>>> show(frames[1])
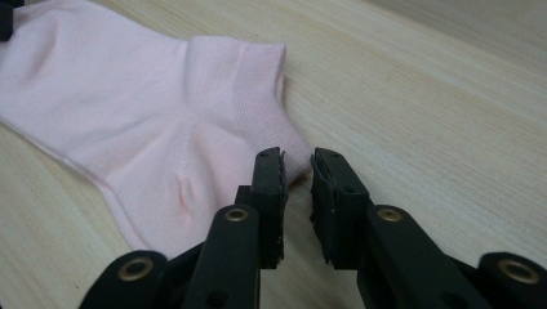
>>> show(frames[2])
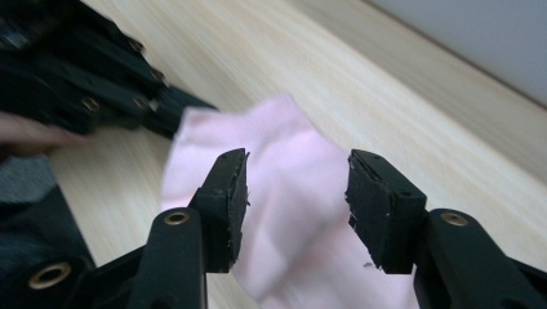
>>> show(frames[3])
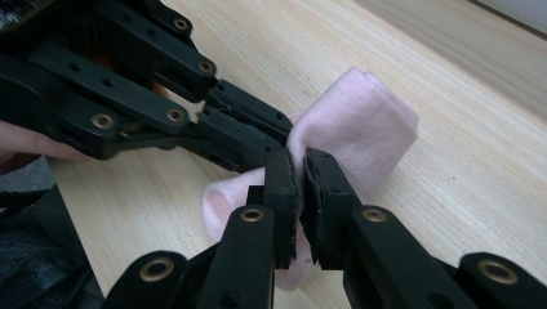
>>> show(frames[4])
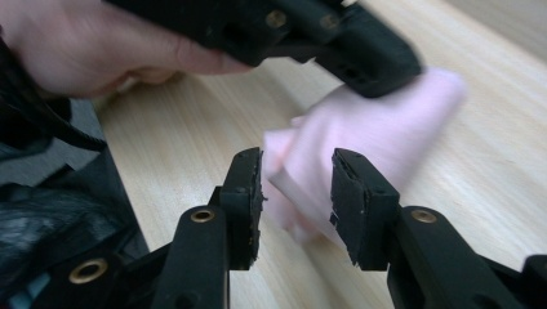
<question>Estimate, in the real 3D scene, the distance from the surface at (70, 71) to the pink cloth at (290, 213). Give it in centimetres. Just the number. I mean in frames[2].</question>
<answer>12.5</answer>
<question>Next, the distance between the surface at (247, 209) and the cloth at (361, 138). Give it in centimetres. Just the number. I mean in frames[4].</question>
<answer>4.9</answer>
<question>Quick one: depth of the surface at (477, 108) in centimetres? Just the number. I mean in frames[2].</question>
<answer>17.2</answer>
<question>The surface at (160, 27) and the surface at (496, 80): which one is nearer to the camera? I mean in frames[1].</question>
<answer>surface at (496, 80)</answer>
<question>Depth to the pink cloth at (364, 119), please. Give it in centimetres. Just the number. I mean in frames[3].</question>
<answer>8.3</answer>
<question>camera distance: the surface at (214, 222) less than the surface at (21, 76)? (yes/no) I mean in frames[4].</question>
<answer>Yes.</answer>
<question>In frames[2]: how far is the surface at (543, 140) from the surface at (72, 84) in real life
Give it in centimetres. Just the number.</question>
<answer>24.7</answer>
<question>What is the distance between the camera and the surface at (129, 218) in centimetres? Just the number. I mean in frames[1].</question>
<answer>11.3</answer>
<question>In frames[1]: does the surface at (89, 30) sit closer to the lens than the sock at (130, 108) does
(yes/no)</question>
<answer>No.</answer>
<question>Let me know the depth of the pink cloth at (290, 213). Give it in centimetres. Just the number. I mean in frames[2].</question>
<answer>15.0</answer>
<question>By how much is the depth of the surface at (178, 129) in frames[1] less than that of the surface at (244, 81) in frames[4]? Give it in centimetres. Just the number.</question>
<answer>6.2</answer>
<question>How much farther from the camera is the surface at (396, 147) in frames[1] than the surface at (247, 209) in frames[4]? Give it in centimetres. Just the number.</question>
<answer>4.6</answer>
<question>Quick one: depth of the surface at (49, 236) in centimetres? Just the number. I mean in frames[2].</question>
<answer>21.7</answer>
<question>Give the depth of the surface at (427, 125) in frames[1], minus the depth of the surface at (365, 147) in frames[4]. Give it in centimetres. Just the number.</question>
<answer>2.4</answer>
